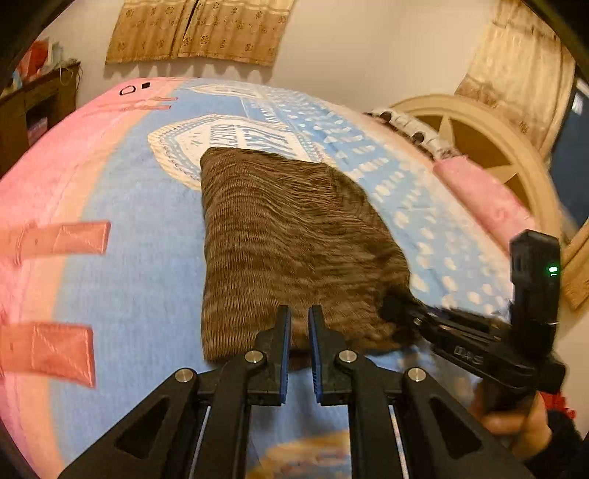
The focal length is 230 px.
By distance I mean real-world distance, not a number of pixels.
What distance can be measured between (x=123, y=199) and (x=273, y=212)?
7.04 inches

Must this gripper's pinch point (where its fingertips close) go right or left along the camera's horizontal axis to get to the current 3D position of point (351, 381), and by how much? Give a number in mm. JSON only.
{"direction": "right", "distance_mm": 19}

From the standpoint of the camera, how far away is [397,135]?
3.533 feet

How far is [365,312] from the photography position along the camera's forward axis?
0.555 ft

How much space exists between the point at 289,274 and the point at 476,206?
820 mm

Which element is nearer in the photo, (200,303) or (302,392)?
(302,392)

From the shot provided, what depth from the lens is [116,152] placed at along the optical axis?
0.768 feet

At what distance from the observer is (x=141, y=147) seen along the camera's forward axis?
26.1 cm

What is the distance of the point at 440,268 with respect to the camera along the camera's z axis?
0.302 m

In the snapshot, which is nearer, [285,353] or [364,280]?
[285,353]

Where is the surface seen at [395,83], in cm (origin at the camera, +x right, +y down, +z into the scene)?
(86.2, -150.0, 142.3)

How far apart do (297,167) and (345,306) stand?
17.8cm

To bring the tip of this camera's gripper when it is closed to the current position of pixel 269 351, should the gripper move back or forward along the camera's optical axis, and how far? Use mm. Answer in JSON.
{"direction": "back", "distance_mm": 51}

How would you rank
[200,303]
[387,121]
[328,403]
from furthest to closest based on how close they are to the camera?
[387,121], [200,303], [328,403]

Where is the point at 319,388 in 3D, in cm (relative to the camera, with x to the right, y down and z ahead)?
(0.8, 4.4, 6.5)

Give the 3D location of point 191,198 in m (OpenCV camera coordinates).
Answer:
(-0.120, -0.064, 0.234)

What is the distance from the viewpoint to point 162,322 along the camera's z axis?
0.455 ft

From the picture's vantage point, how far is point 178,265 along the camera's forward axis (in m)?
0.175

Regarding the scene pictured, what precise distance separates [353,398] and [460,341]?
82 mm

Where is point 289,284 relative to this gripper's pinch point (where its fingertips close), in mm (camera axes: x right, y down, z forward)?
(-5, -15, 16)

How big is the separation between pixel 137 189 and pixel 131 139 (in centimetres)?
15.8

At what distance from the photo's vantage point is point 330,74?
5.344 feet

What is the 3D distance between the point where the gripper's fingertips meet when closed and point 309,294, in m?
0.025

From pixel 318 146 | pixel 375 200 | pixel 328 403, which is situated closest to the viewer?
pixel 328 403

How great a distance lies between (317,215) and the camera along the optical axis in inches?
8.19

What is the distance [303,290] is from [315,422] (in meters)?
0.096
